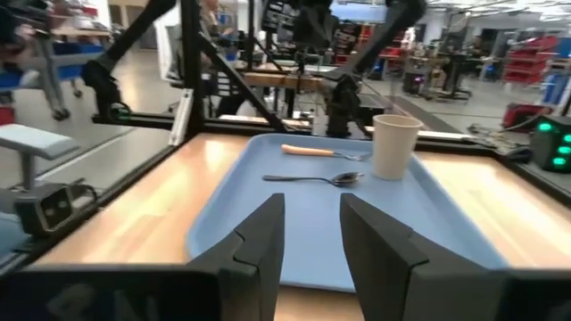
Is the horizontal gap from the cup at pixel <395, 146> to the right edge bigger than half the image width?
no
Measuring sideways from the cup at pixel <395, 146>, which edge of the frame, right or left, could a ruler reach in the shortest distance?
right
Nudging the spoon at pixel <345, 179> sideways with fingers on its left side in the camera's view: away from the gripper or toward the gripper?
away from the gripper
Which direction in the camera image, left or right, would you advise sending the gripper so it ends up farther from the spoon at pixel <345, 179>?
left
